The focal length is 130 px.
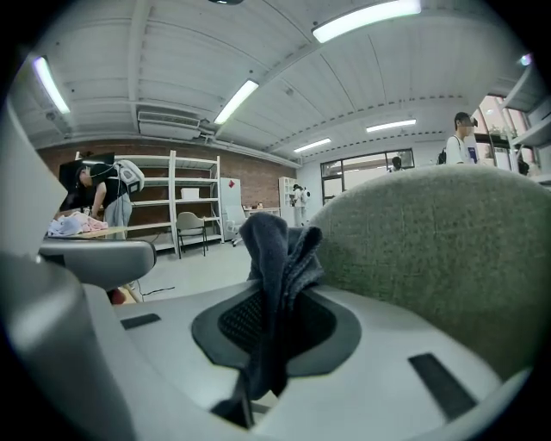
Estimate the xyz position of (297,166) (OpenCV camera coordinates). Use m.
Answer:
(0.748, -2.127, 5.239)

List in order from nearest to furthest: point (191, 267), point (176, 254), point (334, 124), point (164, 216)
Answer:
point (191, 267)
point (176, 254)
point (164, 216)
point (334, 124)

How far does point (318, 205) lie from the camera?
515.6 cm

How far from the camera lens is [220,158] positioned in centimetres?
329.7

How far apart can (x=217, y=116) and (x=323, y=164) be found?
4.030 metres

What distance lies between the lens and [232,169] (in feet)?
11.812

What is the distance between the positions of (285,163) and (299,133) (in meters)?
1.538

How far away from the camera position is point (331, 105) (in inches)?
84.88

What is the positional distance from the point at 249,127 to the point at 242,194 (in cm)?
190.2

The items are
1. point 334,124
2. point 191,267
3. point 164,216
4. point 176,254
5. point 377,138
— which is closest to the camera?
point 191,267

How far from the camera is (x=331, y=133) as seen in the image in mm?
3279

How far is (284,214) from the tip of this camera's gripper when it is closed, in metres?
4.862

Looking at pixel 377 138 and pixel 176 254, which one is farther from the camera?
pixel 377 138

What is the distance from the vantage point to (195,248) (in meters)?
2.382

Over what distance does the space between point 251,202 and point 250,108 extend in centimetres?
266.7

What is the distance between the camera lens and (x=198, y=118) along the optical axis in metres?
2.114

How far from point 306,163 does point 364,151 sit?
2.317 m

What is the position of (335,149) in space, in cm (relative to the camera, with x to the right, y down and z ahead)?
(208.4, -253.9, 433.5)

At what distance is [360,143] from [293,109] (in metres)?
2.849

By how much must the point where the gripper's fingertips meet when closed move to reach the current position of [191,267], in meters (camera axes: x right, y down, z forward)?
(-1.246, 0.664, 1.466)

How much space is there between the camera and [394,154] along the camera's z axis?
3.149 m

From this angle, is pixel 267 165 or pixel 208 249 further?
pixel 267 165

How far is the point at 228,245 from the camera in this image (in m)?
2.645

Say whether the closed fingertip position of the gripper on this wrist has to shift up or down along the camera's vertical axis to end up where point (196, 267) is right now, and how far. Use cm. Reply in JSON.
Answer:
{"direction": "down", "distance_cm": 66.2}

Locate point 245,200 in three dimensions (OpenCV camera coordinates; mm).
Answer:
(-1063, -530, 3980)

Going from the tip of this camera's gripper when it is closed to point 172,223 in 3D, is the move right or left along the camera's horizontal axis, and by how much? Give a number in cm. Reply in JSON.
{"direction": "left", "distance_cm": 198.1}

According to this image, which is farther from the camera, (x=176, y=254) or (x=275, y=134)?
(x=275, y=134)
